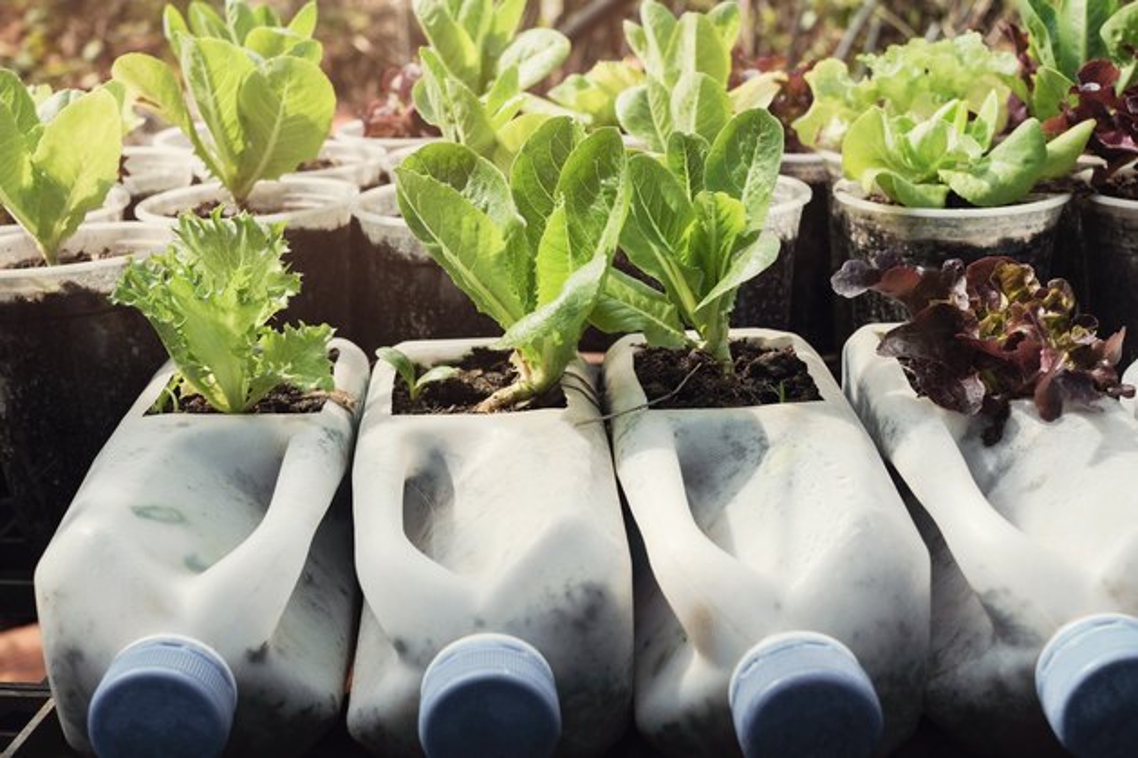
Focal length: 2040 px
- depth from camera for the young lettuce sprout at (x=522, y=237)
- Approx. 0.729 m
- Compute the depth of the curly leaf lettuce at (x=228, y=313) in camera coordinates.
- Approx. 0.708 m
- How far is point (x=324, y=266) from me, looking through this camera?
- Approx. 0.850 m
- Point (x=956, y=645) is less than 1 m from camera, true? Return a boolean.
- True
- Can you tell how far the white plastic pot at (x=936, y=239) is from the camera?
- Approx. 0.798 m
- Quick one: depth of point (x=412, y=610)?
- Approx. 0.631 m
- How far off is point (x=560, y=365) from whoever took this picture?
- Approx. 0.735 m
